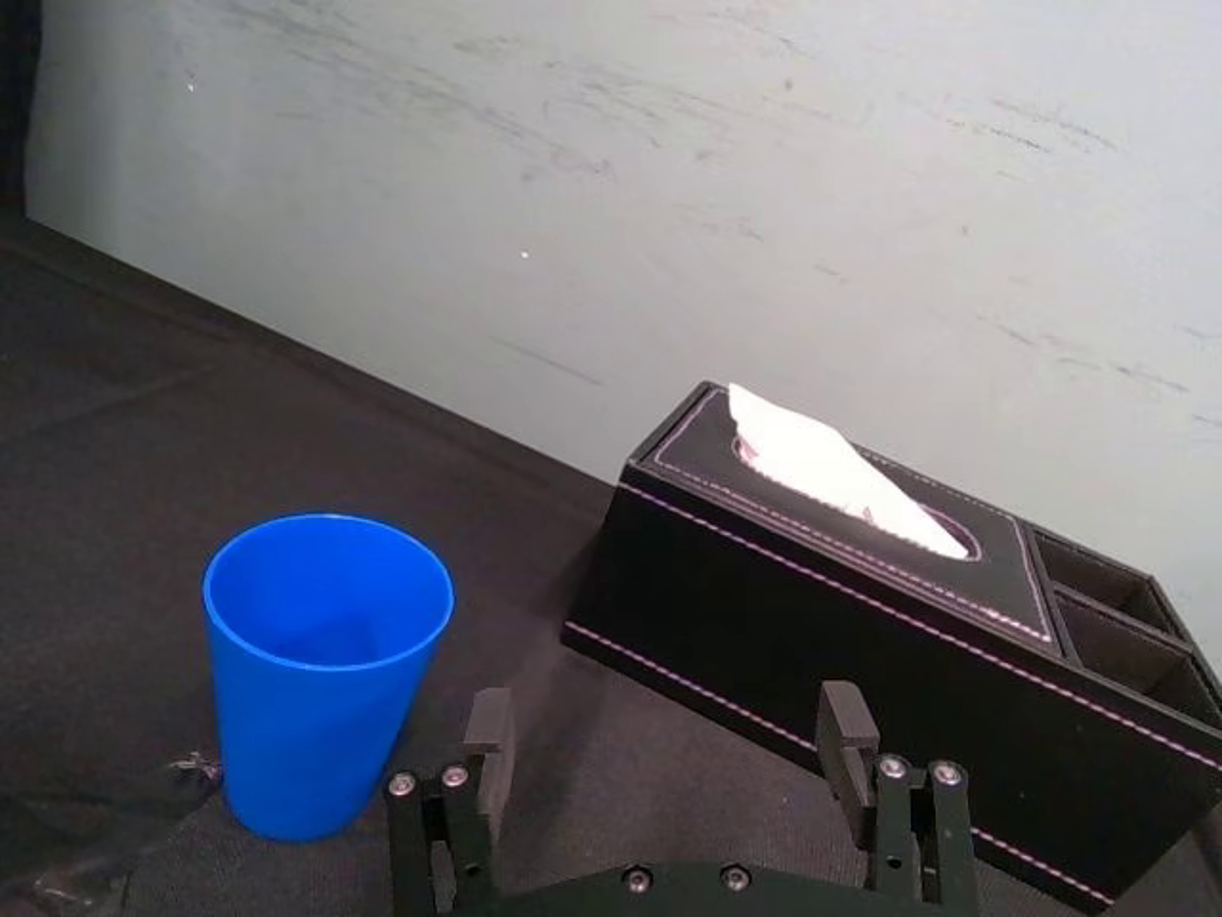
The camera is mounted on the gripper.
Compute the real length of the bright blue cup @ (329, 606). Give it in centimetres. Round it. Don't use digits.
Answer:
nine centimetres
Can you estimate how wide the bright blue cup @ (329, 606) actually is, in centimetres? Round it. Don't use digits.
Answer:
five centimetres
